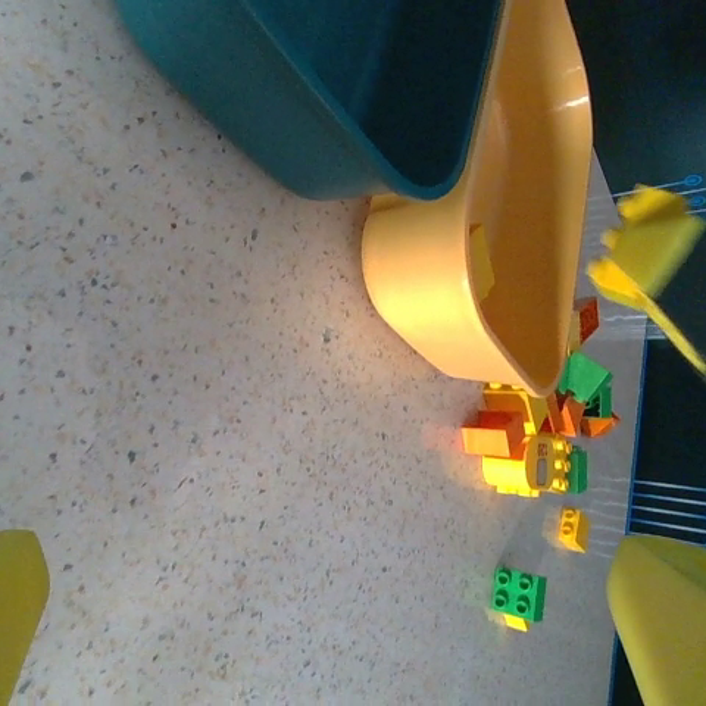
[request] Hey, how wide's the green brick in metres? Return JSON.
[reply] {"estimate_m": 0.034}
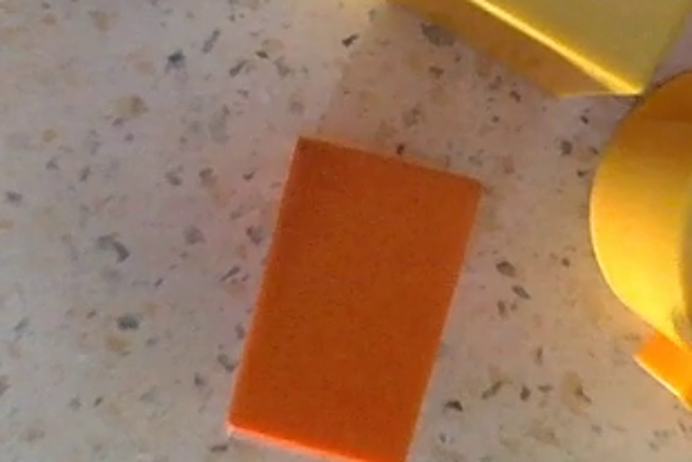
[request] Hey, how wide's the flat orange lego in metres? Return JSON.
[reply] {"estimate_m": 0.019}
